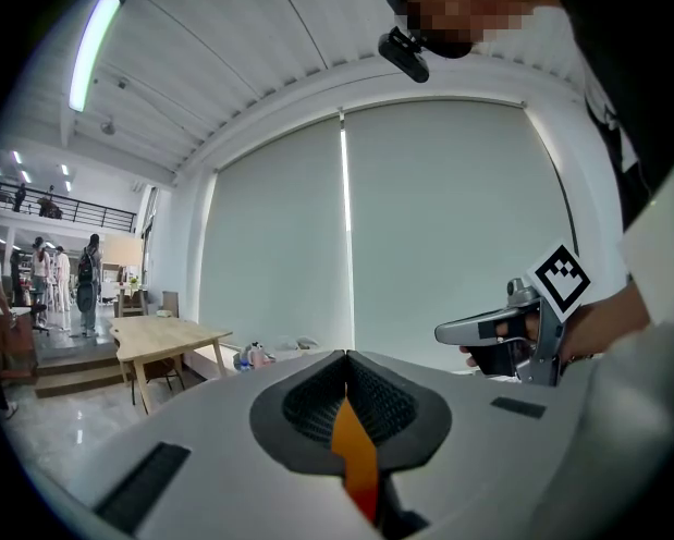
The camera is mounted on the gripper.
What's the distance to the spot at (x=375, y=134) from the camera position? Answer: It's about 101.7 cm away.
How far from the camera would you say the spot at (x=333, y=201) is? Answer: About 110.5 cm from the camera.
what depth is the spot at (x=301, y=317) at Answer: I'd say 115.3 cm.
